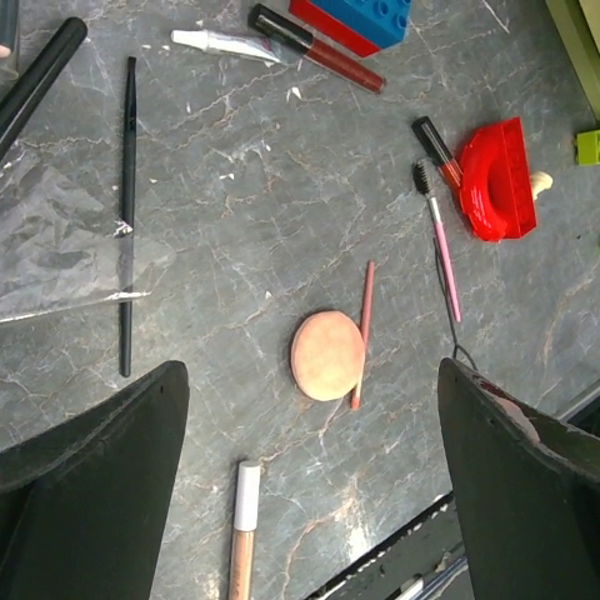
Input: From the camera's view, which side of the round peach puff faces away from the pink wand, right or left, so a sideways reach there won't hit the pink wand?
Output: Left
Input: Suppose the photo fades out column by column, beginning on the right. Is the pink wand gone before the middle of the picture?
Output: Yes
